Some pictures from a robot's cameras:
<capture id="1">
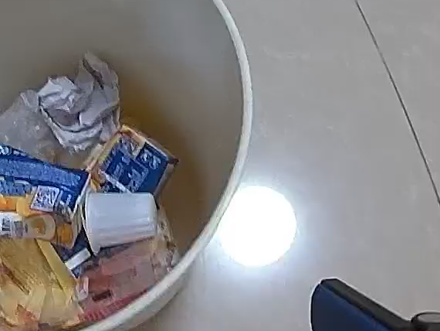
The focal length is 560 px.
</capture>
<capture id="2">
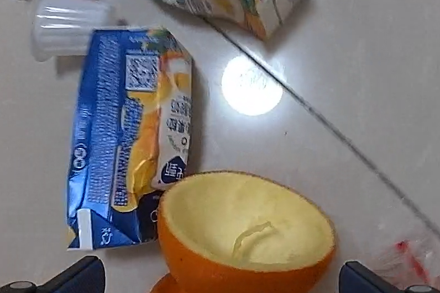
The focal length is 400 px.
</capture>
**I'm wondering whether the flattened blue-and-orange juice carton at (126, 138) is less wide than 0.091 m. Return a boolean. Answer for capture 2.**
True

